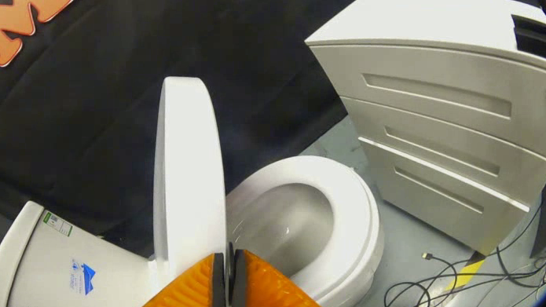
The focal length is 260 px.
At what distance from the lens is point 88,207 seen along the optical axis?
3.026 feet

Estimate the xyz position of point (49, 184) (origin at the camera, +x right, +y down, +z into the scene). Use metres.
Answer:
(-0.941, 0.156, 0.784)

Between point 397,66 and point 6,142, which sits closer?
point 397,66

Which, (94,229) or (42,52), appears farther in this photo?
(94,229)

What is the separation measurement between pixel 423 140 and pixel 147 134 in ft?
2.936

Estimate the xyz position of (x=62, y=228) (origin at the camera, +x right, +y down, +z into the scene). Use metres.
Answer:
(-0.402, 0.173, 0.358)

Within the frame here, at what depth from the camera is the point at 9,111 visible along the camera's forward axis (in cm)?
57.3

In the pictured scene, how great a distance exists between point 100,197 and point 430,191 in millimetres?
1174

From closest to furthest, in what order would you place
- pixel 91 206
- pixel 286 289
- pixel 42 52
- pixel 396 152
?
pixel 286 289 → pixel 396 152 → pixel 42 52 → pixel 91 206

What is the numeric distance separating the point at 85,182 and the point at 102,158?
16.6cm

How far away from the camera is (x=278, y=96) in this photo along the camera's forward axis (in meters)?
1.058

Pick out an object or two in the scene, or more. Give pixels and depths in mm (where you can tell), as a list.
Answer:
- white toilet lid (188, 174)
- white drawer cabinet (456, 127)
- grey floor (408, 245): 536 mm
- tank (47, 276): 241 mm

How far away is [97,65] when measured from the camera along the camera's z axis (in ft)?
2.261

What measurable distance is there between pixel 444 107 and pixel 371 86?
124mm

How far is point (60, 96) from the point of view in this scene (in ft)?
2.183

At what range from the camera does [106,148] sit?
839mm

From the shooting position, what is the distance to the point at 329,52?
36.6cm

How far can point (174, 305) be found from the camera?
8.2cm
